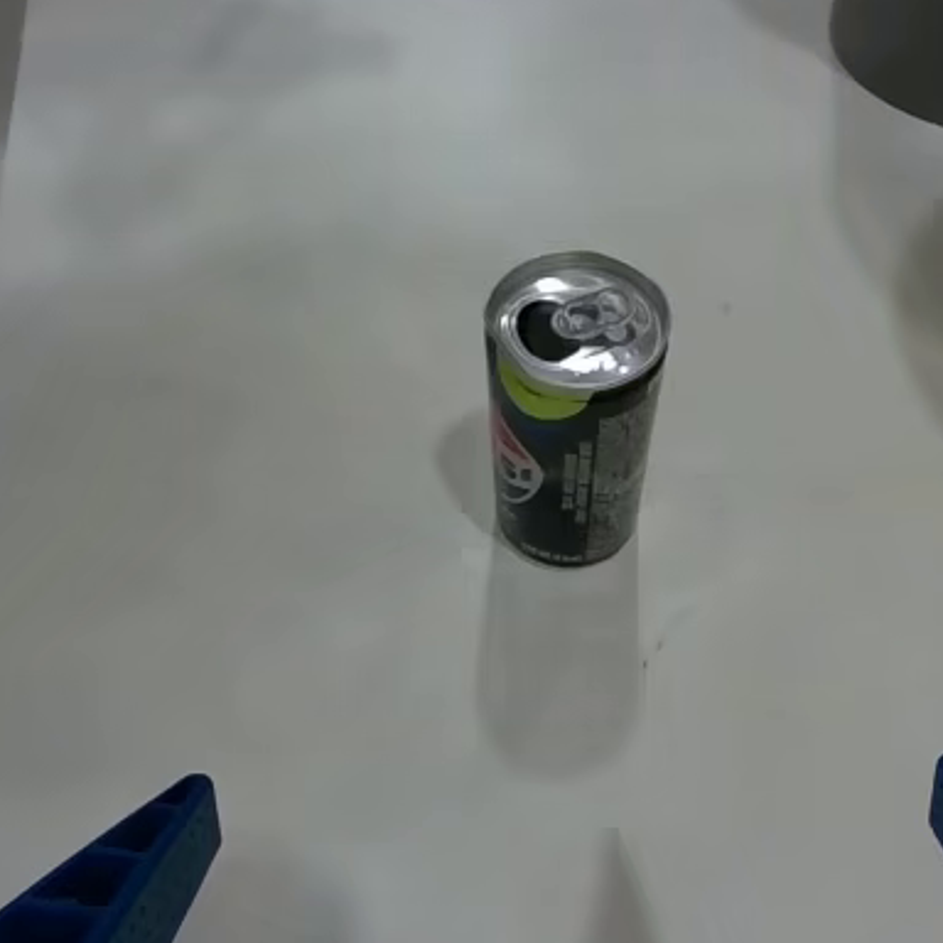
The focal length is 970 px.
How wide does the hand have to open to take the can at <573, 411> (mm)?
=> ~48 millimetres.
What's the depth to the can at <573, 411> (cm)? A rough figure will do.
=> ~26 centimetres.
